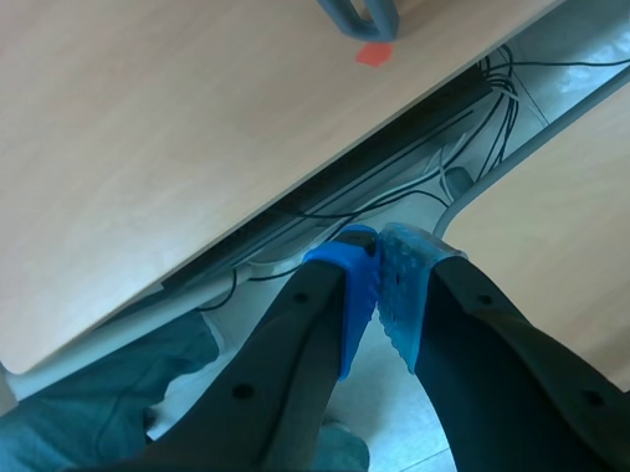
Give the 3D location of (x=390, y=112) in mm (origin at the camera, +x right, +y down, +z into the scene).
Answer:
(60, -97, 381)

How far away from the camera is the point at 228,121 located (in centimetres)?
42.0

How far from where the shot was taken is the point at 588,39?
0.92 m

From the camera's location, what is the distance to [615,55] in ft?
3.00

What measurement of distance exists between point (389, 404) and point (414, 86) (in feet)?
3.08

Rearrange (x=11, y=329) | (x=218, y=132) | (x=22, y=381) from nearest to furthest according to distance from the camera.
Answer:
1. (x=218, y=132)
2. (x=11, y=329)
3. (x=22, y=381)

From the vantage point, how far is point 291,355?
0.08 metres

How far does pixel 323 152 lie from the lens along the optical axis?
400 mm

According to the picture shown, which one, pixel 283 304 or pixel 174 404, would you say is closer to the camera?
pixel 283 304

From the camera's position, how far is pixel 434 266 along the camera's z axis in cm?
10.4

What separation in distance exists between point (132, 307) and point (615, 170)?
682mm

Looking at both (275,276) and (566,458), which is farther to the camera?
(275,276)

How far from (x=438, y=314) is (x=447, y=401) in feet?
0.06

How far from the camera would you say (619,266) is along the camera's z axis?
33.7 centimetres

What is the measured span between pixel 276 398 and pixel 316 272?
0.04 metres

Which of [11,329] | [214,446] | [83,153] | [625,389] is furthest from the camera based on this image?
[11,329]

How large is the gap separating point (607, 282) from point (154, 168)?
38.1 cm

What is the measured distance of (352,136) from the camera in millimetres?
392

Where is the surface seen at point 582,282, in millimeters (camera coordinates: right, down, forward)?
(193, 34, 345)

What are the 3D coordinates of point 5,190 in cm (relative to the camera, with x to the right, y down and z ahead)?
(-30.7, -4.5, 49.2)

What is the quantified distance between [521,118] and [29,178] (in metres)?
0.86

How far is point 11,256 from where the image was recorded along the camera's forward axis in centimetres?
50.1

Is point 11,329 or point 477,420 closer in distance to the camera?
point 477,420
